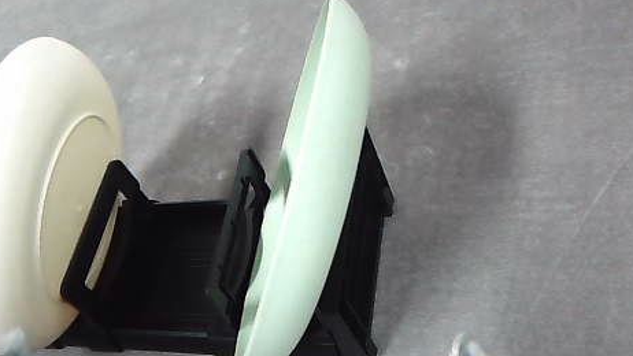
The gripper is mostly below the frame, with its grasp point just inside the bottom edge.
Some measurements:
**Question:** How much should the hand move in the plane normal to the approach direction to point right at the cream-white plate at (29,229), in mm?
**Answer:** It's 111 mm to the left and 41 mm down.

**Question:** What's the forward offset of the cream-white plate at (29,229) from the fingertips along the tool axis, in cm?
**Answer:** Still 18 cm.

